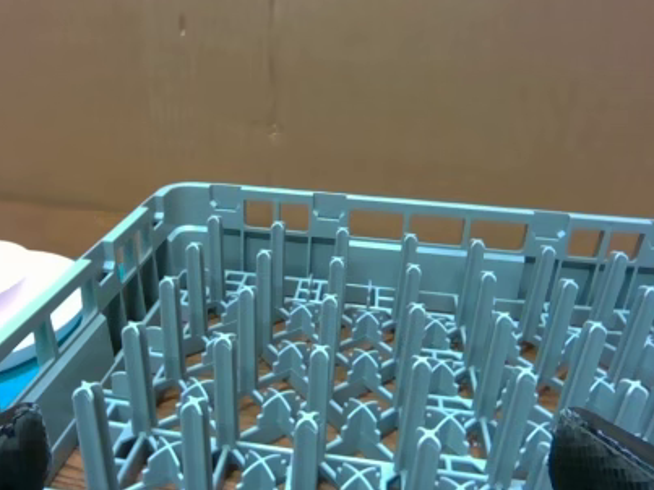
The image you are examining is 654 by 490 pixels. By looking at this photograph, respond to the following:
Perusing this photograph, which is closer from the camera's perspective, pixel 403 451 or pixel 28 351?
pixel 403 451

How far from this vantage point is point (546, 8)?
0.502 m

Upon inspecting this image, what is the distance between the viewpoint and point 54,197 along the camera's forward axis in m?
0.674

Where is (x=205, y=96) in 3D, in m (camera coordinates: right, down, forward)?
(-0.138, -0.168, 0.585)

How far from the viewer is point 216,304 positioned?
0.443 meters

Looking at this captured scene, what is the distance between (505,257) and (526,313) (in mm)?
49

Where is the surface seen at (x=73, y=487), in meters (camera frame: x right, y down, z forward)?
(-0.143, 0.137, 0.289)

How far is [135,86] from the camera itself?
0.593 metres

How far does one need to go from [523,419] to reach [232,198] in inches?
11.29

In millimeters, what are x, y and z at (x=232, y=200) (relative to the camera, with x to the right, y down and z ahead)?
(-83, -39, 458)

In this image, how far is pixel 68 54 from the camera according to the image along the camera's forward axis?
0.590 meters

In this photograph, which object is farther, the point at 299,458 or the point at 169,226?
the point at 169,226

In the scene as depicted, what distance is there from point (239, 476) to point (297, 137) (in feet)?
1.265

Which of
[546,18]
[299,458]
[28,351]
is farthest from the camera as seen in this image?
[546,18]

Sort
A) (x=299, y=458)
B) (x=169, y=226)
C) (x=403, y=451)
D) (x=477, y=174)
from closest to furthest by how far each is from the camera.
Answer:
(x=299, y=458) < (x=403, y=451) < (x=169, y=226) < (x=477, y=174)

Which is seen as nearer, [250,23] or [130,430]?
[130,430]

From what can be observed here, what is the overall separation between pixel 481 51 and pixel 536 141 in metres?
0.110

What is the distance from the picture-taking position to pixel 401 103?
557mm

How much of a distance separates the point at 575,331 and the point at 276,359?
0.235 m

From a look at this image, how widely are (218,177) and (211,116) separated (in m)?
0.073

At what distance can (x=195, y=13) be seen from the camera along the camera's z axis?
549 millimetres

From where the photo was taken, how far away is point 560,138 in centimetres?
54.9

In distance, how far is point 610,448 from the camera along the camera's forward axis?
8.0 cm
